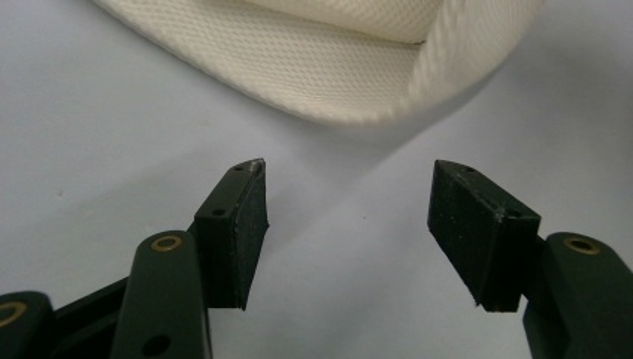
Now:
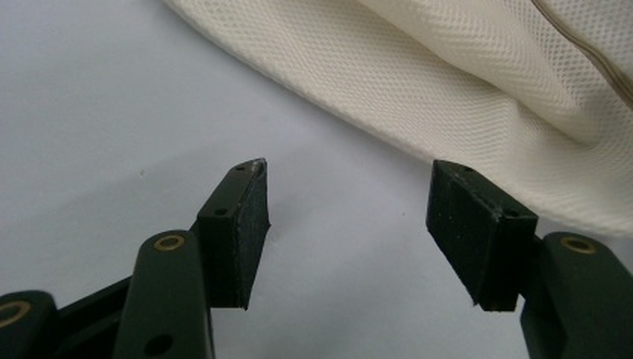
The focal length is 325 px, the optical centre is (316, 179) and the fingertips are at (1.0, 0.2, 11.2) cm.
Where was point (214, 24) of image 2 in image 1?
[144, 18]
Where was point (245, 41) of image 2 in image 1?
[181, 35]
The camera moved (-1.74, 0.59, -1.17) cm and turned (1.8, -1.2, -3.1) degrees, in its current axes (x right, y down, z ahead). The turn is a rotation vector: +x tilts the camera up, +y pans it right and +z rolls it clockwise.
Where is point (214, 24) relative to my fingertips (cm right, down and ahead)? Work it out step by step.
Same point in image 1: (144, 18)
Lens distortion: small
Corrected for the turn = (144, 18) rotated by (-1.8, 1.2, 3.1) degrees = (164, 24)
Parallax in x = 164 - 214 = -50 px
Pixels from centre = 164 - 316 = -152 px
Depth = (focal length × move right - pixels from centre × move ahead) / parallax = (325 × (-1.74) - (-152) × (-1.17)) / (-50) = (-565.5 - 177.84) / (-50) = -743.34 / (-50) = 14.9 cm
Right of the camera = (x - centre x) × depth / focal length = (214 - 316) × 14.9 / 325 = -4.7 cm
Down from the camera = (y - centre y) × depth / focal length = (24 - 179) × 14.9 / 325 = -7.1 cm
Offset = (right, down, depth) - fingertips = (-4.7, -7.1, 14.9) - (1.0, 0.2, 11.2) = (-5.7, -7.3, 3.7) cm
Is that point where the fingertips would close? no
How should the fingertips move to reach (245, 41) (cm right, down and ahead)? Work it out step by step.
Same point in image 1: (181, 35)
Lens distortion: small
Corrected for the turn = (181, 35) rotated by (-1.8, 1.2, 3.1) degrees = (198, 41)
Parallax in x = 198 - 245 = -47 px
Pixels from centre = 198 - 316 = -118 px
Depth = (focal length × move right - pixels from centre × move ahead) / parallax = (325 × (-1.74) - (-118) × (-1.17)) / (-47) = (-565.5 - 138.06) / (-47) = -703.56 / (-47) = 15.0 cm
Right of the camera = (x - centre x) × depth / focal length = (245 - 316) × 15.0 / 325 = -3.3 cm
Down from the camera = (y - centre y) × depth / focal length = (41 - 179) × 15.0 / 325 = -6.4 cm
Offset = (right, down, depth) - fingertips = (-3.3, -6.4, 15.0) - (1.0, 0.2, 11.2) = (-4.3, -6.6, 3.8) cm
Is that point where the fingertips would close? no
